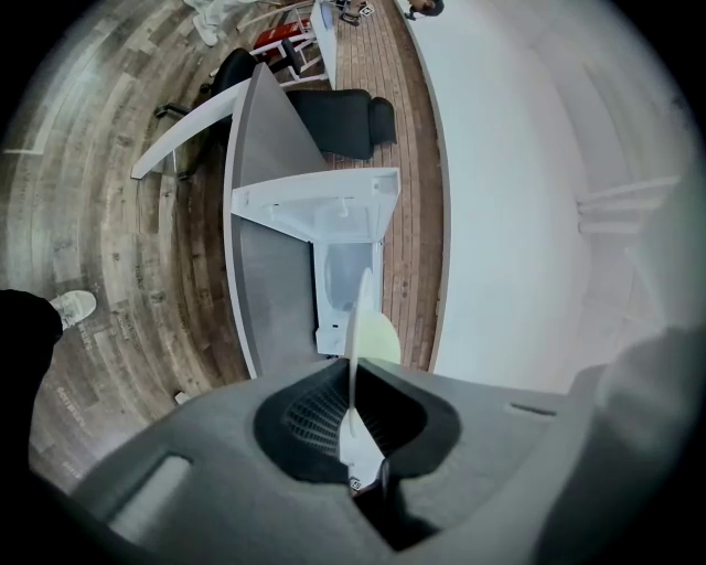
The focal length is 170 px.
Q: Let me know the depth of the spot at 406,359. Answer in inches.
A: 46.6 in.
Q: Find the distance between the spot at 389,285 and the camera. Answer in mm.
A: 1084 mm.
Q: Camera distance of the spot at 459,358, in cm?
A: 100.4 cm.
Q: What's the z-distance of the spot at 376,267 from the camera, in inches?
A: 22.7 in.
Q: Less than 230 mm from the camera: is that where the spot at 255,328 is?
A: No.
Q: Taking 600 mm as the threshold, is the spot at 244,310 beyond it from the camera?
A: No.
